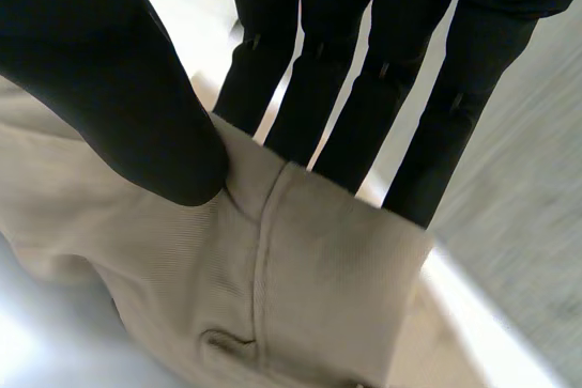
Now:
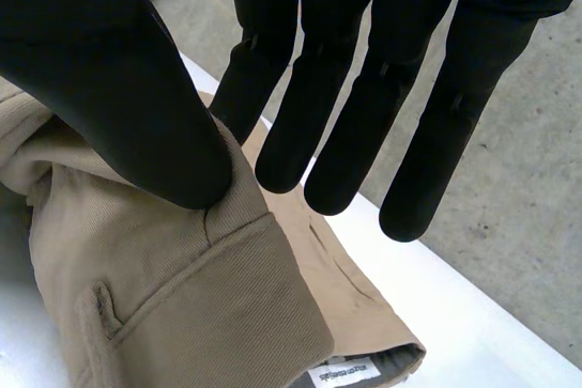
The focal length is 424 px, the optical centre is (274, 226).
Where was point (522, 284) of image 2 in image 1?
out of view
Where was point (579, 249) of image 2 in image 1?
out of view
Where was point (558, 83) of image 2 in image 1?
out of view
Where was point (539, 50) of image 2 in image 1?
out of view
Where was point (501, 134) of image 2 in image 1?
out of view
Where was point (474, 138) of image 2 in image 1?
[578, 199]
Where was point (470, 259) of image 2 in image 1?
[548, 338]
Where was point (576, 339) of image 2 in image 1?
out of view
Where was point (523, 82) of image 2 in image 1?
out of view
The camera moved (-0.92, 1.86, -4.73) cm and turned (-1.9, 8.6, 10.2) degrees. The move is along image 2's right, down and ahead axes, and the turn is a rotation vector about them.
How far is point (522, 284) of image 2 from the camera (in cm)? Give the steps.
Match in image 1: out of view, so can't triangulate
Estimated depth: about 59.8 cm
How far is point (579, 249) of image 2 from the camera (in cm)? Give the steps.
Match in image 1: out of view, so can't triangulate
Estimated depth: about 55.5 cm
